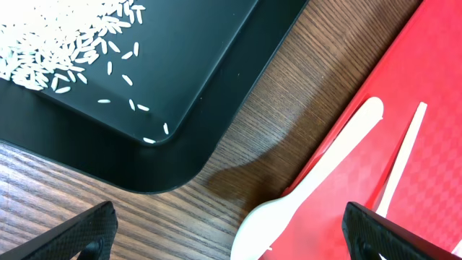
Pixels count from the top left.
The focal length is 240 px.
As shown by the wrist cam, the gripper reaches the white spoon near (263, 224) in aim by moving down.
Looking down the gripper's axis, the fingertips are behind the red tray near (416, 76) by 12 cm.
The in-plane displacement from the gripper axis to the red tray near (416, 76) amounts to 15 cm right and 3 cm up.
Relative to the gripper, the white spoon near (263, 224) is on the right.
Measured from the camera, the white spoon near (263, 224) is 15 cm away.
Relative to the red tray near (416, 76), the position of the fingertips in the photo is lower.
